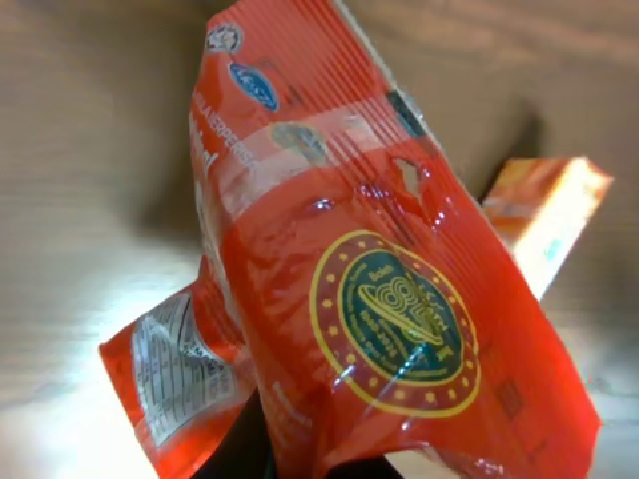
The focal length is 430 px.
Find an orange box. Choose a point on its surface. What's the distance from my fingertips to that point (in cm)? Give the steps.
Where the fingertips would meet: at (289, 393), depth: about 9.5 cm
Orange box: at (549, 190), depth: about 21.0 cm
Forward = object depth - fingertip depth = 21.0 - 9.5 = 11.5 cm
Right of the fingertips: about 12.6 cm
Down from the fingertips: about -5.8 cm
Total distance = sqrt(forward^2 + right^2 + down^2) = sqrt(11.5^2 + 12.6^2 + (-5.8)^2) = 18.0 cm
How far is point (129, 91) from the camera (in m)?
0.198
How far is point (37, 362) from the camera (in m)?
0.210
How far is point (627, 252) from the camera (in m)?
0.291
